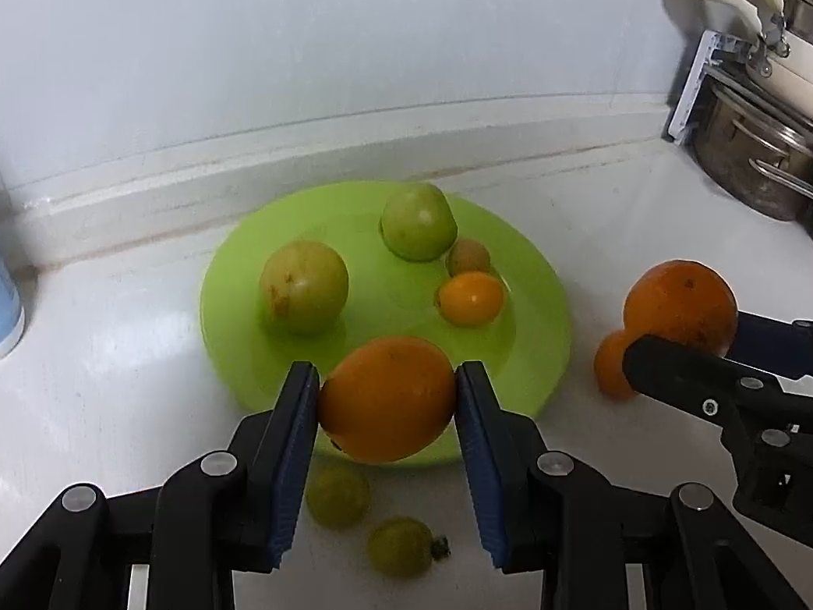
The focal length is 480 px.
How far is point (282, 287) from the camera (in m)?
0.240
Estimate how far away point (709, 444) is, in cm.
23.2
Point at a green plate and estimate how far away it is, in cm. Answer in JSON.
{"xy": [523, 348], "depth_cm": 26.5}
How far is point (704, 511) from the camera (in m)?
0.056
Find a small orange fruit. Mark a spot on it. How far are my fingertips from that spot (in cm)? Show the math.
Where the fingertips would meet: at (384, 378), depth ≈ 13.1 cm
Small orange fruit: at (471, 299), depth ≈ 27.0 cm
Forward = object depth − fingertip depth = 27.0 − 13.1 = 13.9 cm
Right of the fingertips ≈ 4.9 cm
Down from the fingertips ≈ -0.9 cm
Straight-line distance = √(forward² + right² + down²) = √(13.9² + 4.9² + (-0.9)²) = 14.8 cm
